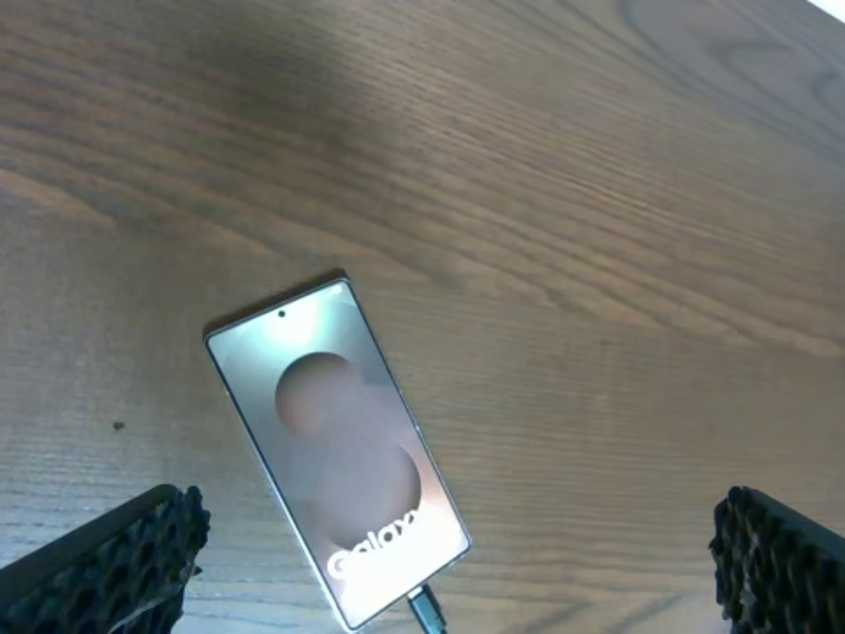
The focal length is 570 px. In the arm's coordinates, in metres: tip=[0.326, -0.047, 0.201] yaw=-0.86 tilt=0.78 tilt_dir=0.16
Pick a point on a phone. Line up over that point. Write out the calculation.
Phone: pixel (333, 428)
Where the gripper would land: (262, 455)
Gap right in the picture ≈ 0.034 m
Gap up in the picture ≈ 0.013 m
Picture right, in the arm's axes = (cos(yaw), sin(yaw)) = (cos(-0.86), sin(-0.86)) = (0.652, -0.758)
Picture up, in the arm's axes = (-sin(yaw), cos(yaw)) = (0.758, 0.652)
Move = gap right × picture right + gap up × picture up = 0.034 × (0.652, -0.758) + 0.013 × (0.758, 0.652) = (0.032, -0.017) m
Target = tip + move = (0.326, -0.047) + (0.032, -0.017) = (0.358, -0.064) m
Length of the move = √(0.032² + (-0.017)²) = 0.036 m
Lined up before moving (within 0.02 m)? 0.036 ≥ 0.02, so no
